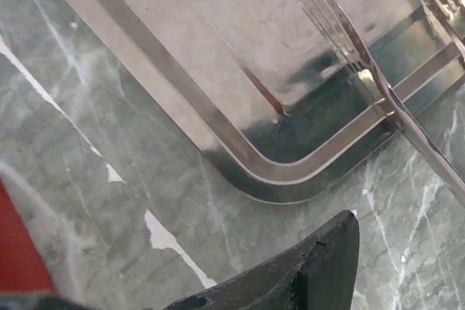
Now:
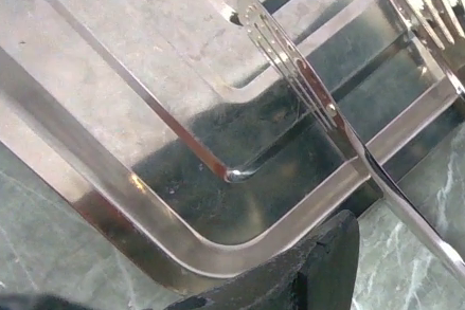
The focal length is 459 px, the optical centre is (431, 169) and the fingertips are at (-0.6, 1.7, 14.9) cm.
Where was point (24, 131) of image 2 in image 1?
[147, 71]
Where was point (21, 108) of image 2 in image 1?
[144, 55]
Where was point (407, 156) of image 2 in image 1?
[418, 100]
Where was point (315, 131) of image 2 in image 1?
[350, 79]
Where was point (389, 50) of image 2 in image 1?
[408, 20]
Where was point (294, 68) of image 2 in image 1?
[334, 32]
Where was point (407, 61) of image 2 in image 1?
[422, 29]
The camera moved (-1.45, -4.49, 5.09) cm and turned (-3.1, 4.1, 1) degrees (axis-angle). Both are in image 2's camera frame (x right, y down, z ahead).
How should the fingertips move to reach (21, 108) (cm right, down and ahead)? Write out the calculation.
Match in image 1: (144, 55)
Lens distortion: small
Without the rotation = (144, 55) rotated by (3.1, -4.1, -1) degrees = (89, 27)
Disparity in y = 27 - 108 = -81 px
Pixels from centre = 27 - 169 = -142 px
Depth = (focal length * move down - pixels from centre * move ahead) / disparity = (459 * (-4.49) - (-142) * 5.09) / (-81) = (-2060.91 - (-722.78)) / (-81) = -1338.13 / (-81) = 16.5 cm
Right of the camera ≈ -15.0 cm
Down from the camera ≈ -2.2 cm
Offset = (right, down, depth) - fingertips = (-15.0, -2.2, 16.5) - (-0.6, 1.7, 14.9) = (-14.4, -3.9, 1.6) cm
Between the fingers? no
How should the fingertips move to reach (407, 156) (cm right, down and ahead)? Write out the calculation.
Match in image 1: (418, 100)
Lens distortion: small
Without the rotation = (418, 100) rotated by (3.1, -4.1, -1) degrees = (383, 75)
Disparity in y = 75 - 156 = -81 px
Pixels from centre = 75 - 169 = -94 px
Depth = (focal length * move down - pixels from centre * move ahead) / disparity = (459 * (-4.49) - (-94) * 5.09) / (-81) = (-2060.91 - (-478.46)) / (-81) = -1582.45 / (-81) = 19.5 cm
Right of the camera = (x - centre x) * depth / focal length = (407 - 431) * 19.5 / 459 = -1.0 cm
Down from the camera = (y - centre y) * depth / focal length = (156 - 169) * 19.5 / 459 = -0.6 cm
Offset = (right, down, depth) - fingertips = (-1.0, -0.6, 19.5) - (-0.6, 1.7, 14.9) = (-0.4, -2.3, 4.6) cm
Between the fingers? no
